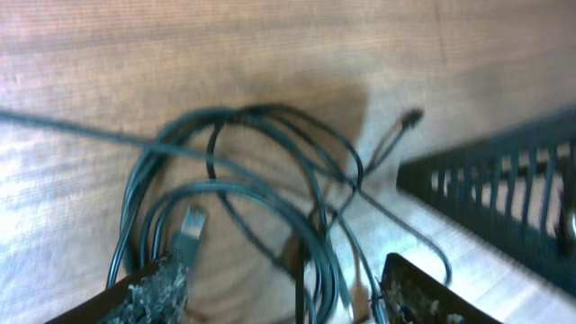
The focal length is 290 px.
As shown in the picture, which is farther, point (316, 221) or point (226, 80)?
point (316, 221)

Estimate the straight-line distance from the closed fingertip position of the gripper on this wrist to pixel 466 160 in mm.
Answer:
83

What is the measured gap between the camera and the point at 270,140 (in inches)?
7.13

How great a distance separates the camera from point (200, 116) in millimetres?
164

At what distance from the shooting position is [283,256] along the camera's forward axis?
0.182m

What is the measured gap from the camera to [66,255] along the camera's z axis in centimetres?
13.6

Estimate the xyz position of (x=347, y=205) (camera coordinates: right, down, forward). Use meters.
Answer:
(0.041, 0.030, 0.203)

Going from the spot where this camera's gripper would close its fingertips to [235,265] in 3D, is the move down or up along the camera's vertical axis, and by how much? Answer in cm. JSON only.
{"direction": "down", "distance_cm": 2.6}

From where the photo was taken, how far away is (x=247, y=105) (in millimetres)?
176

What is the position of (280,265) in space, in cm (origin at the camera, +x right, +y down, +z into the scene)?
(-0.5, 6.4, 18.1)

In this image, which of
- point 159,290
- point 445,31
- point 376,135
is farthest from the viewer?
point 445,31

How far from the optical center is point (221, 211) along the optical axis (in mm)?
167

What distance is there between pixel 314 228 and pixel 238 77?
10.5cm

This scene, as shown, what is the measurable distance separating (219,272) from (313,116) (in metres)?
0.112

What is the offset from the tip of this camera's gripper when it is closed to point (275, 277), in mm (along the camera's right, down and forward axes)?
(-7, 37, 85)

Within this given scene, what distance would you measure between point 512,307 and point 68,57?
15.78 inches

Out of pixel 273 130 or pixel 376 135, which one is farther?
pixel 376 135

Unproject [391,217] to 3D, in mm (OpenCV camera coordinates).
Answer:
(78, 41, 220)

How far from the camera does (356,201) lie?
20.7 cm

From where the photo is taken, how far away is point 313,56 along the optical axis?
0.196 metres

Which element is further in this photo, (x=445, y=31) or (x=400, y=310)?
(x=445, y=31)

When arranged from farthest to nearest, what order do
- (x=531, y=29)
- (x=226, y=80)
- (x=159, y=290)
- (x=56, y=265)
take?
(x=531, y=29)
(x=226, y=80)
(x=56, y=265)
(x=159, y=290)

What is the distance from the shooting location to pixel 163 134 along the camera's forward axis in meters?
0.155

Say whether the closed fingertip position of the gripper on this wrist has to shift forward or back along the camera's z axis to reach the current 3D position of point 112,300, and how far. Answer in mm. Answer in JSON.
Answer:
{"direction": "back", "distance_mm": 34}

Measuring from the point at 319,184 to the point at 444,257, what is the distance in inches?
5.37

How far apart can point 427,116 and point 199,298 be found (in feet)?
0.699

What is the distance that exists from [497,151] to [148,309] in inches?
4.93
